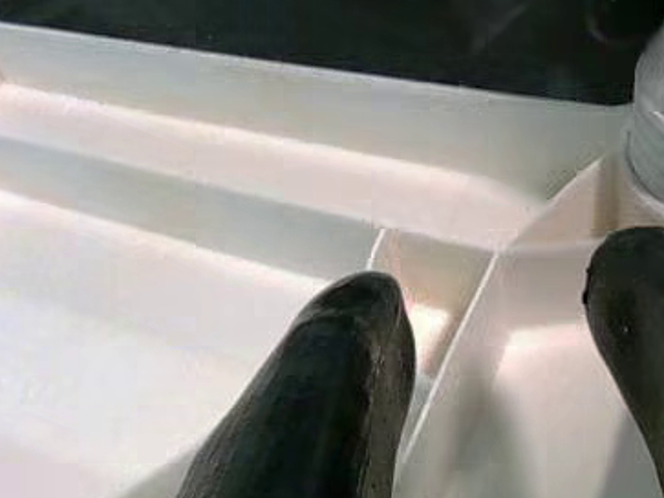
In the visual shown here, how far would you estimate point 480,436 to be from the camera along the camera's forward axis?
168 millimetres

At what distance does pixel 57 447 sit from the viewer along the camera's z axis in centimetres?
20.2

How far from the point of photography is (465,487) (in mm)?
163

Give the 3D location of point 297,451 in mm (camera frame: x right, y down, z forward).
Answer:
(-3, 17, 65)

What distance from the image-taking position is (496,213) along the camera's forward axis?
0.678 feet

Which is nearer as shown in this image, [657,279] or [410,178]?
[657,279]

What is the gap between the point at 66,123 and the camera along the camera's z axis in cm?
28.3

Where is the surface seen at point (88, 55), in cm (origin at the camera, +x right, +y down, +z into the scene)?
(-8.4, -6.8, 27.1)

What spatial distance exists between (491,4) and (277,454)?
0.250m

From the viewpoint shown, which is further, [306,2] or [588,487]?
[306,2]

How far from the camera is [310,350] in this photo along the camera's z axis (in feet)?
0.250

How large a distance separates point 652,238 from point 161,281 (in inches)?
6.27

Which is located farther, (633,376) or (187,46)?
(187,46)

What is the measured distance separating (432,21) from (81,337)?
16.7cm

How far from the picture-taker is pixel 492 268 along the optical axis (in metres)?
0.162

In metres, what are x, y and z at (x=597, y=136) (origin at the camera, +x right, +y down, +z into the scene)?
(0.070, -0.029, 0.187)

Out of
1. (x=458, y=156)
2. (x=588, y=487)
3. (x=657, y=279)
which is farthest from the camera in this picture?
(x=458, y=156)

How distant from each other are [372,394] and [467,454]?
3.93 inches

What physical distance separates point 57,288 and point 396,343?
0.171 metres

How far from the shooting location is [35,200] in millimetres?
258

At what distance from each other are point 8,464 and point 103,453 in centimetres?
2.7

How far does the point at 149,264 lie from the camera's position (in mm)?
228

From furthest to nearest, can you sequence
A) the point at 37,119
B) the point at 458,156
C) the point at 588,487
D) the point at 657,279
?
1. the point at 37,119
2. the point at 458,156
3. the point at 588,487
4. the point at 657,279
